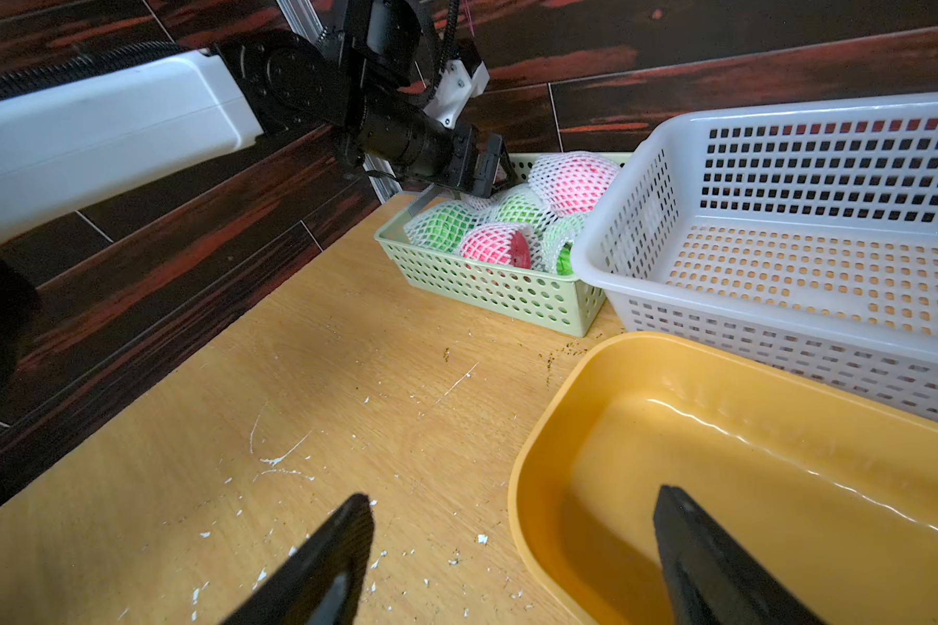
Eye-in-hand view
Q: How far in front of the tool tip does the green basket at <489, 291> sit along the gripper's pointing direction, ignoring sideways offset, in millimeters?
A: approximately 284 mm
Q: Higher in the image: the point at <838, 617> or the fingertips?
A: the fingertips
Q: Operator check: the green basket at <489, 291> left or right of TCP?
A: left
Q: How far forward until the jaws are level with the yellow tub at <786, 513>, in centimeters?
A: approximately 8 cm
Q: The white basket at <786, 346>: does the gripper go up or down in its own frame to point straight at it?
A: down
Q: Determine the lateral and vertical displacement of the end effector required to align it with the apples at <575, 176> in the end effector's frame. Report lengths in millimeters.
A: 72 mm right, 37 mm up
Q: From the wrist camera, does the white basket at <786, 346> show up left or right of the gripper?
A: right
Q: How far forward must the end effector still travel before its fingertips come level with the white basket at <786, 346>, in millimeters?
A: approximately 123 mm
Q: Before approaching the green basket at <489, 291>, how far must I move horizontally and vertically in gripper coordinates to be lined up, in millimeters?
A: 22 mm left, 66 mm down
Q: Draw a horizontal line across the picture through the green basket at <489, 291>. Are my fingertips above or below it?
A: below
